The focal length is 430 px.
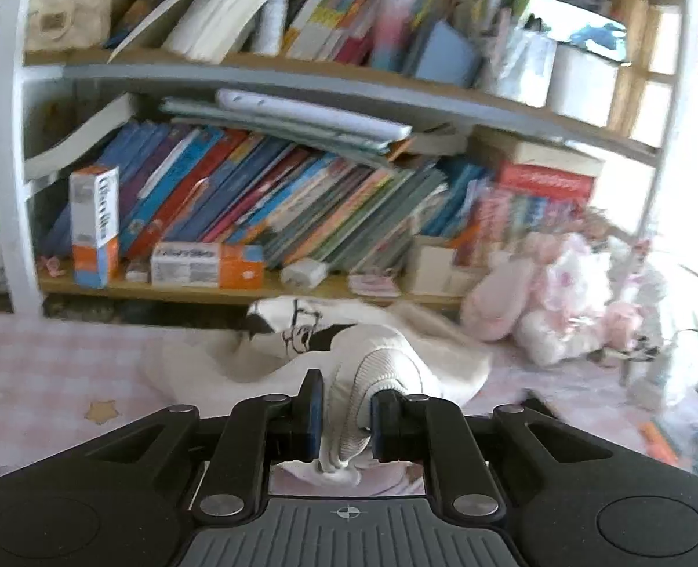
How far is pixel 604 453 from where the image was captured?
6.8 cm

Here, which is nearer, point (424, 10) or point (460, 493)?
point (460, 493)

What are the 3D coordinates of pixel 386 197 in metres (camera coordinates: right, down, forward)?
(0.053, -0.120, 0.595)

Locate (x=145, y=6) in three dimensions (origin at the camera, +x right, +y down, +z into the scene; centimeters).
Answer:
(-23.8, -32.1, 38.5)

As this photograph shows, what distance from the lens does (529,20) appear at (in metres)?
0.424

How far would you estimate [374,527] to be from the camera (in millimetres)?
56

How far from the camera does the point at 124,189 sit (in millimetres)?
507

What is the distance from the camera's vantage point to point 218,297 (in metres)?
0.528

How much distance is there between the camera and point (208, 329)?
55.9 centimetres

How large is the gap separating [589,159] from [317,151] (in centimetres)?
46.0

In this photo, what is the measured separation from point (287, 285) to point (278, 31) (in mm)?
323

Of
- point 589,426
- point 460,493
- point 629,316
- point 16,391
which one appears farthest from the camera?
point 629,316

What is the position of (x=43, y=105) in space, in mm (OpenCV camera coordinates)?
(-442, -253, 468)

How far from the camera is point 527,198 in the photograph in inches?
24.67

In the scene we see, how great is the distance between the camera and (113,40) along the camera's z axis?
372 millimetres

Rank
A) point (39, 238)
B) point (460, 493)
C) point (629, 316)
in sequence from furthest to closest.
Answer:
point (629, 316)
point (39, 238)
point (460, 493)

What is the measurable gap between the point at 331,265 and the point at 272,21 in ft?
1.115

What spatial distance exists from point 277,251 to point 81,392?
0.324 metres

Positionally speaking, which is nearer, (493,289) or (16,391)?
(16,391)

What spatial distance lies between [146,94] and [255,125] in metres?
0.170

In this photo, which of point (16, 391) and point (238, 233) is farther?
point (238, 233)

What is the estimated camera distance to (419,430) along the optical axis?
92mm

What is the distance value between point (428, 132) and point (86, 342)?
582 millimetres
